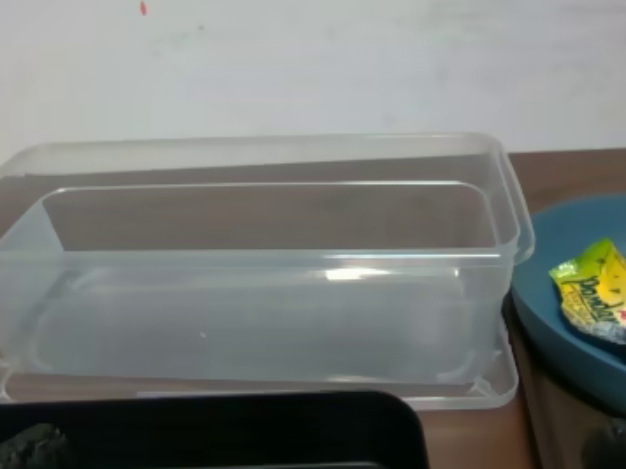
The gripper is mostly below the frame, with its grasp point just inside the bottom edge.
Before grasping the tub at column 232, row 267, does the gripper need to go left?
Yes

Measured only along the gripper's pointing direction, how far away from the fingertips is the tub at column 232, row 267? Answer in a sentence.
The axial distance from the jaws to the tub at column 232, row 267 is 0.17 meters.

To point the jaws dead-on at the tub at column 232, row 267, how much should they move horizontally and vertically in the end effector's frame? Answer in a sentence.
The alignment correction needed for the tub at column 232, row 267 in the gripper frame is 0.04 meters left and 0.05 meters down.

